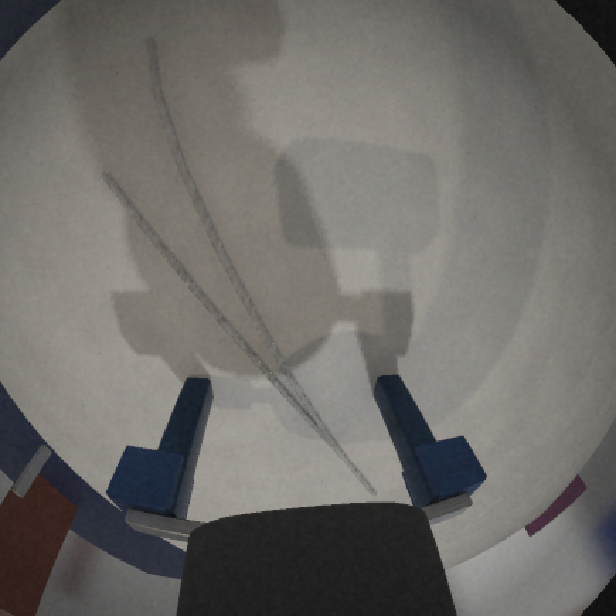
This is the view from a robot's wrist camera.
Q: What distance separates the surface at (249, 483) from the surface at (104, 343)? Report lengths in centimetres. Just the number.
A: 14
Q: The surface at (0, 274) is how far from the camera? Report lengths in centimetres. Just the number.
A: 8
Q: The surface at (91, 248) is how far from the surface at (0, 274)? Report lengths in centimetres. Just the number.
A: 9
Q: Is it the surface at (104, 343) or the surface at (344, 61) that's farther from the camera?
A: surface at (104, 343)
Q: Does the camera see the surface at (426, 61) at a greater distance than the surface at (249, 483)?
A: no
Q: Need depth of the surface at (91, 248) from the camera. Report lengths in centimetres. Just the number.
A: 9
